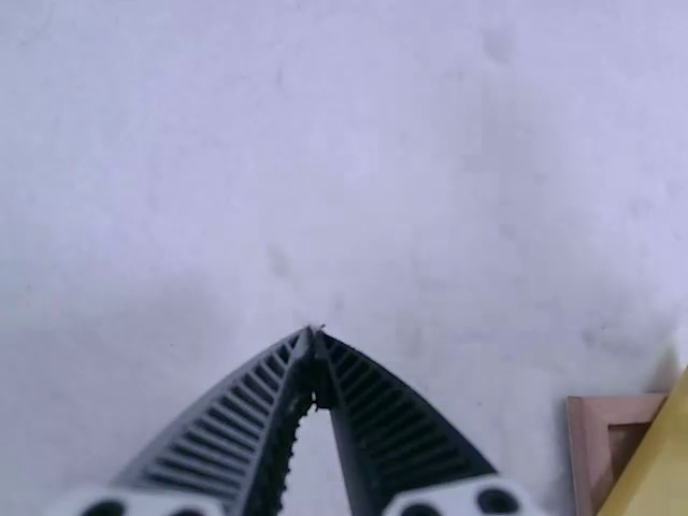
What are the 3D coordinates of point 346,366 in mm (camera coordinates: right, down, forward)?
(1, 25, 116)

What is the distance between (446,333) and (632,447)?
8.0 centimetres

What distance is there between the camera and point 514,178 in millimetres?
191

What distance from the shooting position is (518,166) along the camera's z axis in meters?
0.193

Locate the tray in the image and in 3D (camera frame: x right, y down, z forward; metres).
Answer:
(613,425), at (0.095, 0.059, 0.173)

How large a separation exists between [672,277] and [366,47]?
15.5cm

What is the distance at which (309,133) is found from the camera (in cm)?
17.5

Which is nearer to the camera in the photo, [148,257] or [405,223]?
[148,257]

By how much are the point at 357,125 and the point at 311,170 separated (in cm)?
2.6

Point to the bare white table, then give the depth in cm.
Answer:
(323,129), 17.6 cm

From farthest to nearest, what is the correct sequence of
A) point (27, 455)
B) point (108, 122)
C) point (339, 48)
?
point (339, 48) → point (108, 122) → point (27, 455)

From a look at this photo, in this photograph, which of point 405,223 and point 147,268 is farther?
point 405,223

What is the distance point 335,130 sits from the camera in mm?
177

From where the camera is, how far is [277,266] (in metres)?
0.161

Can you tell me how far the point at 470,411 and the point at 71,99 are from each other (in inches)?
6.60

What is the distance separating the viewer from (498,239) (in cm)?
18.4

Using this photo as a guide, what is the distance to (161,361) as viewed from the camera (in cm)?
14.7

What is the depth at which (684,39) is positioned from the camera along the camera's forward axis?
230mm

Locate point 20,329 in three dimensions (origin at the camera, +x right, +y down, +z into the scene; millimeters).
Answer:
(-93, 20, 140)
